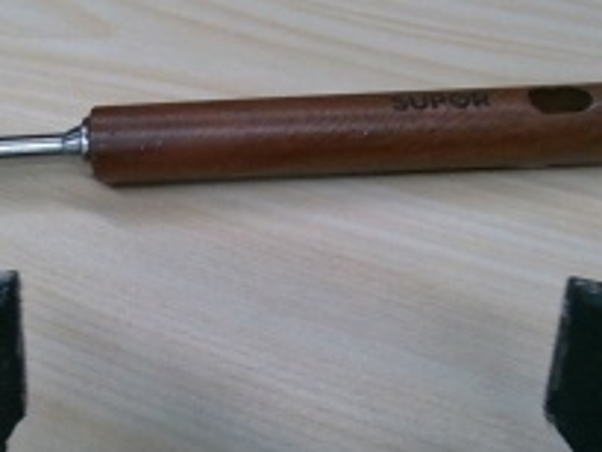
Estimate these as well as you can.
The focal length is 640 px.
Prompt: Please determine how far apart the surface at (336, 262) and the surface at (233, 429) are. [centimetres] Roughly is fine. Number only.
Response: 4

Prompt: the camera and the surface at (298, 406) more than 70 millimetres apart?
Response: Yes

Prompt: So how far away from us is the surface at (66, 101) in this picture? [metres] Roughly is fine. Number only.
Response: 0.16

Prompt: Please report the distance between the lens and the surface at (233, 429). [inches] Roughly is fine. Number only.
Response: 5

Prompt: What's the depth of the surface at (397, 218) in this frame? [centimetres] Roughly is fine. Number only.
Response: 15

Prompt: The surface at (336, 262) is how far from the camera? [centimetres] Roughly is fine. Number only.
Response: 14

